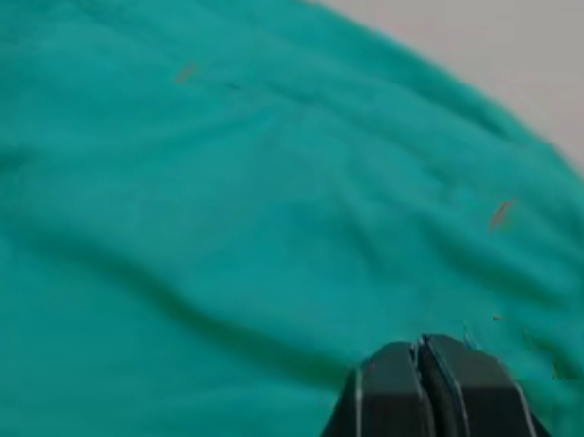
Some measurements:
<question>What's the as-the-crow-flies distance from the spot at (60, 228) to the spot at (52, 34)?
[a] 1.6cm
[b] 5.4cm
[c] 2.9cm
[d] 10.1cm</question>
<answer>d</answer>
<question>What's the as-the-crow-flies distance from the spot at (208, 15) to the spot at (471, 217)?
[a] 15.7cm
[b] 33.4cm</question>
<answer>a</answer>
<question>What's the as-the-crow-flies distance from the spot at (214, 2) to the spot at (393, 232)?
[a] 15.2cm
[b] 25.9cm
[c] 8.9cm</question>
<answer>a</answer>
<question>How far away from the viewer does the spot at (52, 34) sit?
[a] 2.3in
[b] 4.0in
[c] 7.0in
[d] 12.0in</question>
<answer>d</answer>
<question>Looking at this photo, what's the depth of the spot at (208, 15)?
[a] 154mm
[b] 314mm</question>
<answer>b</answer>
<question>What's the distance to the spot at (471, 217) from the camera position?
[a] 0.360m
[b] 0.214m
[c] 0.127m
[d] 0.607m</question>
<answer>b</answer>
